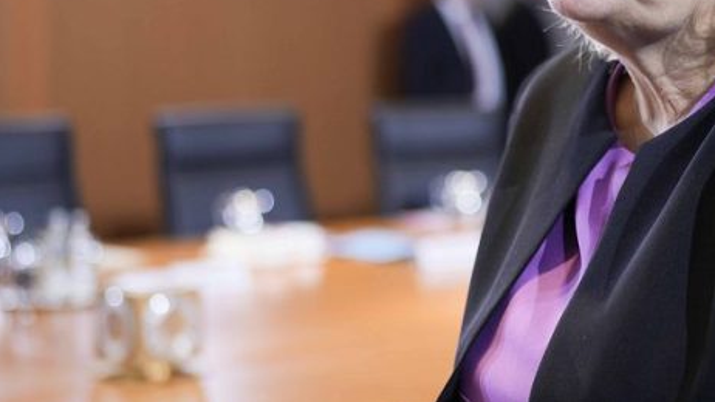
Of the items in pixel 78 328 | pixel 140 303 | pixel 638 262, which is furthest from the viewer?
pixel 78 328

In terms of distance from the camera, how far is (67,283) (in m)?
3.24

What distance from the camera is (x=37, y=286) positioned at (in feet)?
10.6

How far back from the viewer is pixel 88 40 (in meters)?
6.80

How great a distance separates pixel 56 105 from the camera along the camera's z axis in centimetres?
673

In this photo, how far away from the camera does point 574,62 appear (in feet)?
5.99

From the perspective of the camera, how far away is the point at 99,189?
271 inches

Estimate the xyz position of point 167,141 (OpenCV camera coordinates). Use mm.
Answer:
(-572, -182, 4675)

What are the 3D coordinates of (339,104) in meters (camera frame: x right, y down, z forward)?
(-0.09, -0.49, 7.66)

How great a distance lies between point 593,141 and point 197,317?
1.09m

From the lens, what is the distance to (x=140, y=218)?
277 inches

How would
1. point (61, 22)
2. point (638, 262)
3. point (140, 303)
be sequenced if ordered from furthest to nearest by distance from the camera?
1. point (61, 22)
2. point (140, 303)
3. point (638, 262)

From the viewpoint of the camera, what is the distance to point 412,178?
5.03 meters

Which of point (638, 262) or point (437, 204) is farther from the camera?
point (437, 204)

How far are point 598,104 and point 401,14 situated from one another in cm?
626

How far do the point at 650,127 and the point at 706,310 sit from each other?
314 mm

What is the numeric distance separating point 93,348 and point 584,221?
135 centimetres

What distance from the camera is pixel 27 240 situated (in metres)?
3.51

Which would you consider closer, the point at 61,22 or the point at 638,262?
the point at 638,262

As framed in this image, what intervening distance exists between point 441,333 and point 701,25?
1.41m

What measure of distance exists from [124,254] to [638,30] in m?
2.47

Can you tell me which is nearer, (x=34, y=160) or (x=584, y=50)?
(x=584, y=50)

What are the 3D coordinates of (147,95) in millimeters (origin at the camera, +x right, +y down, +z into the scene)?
(-946, -482, 6988)
